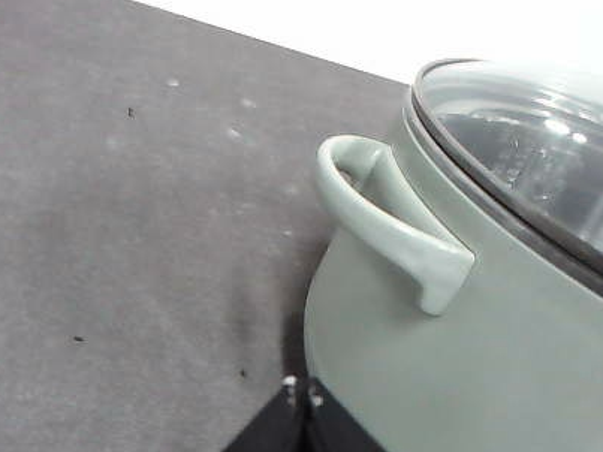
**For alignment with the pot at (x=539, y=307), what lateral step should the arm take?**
Right: 6.9 centimetres

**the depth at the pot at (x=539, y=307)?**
Around 19.9 centimetres

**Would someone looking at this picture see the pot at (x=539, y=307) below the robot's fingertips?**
No

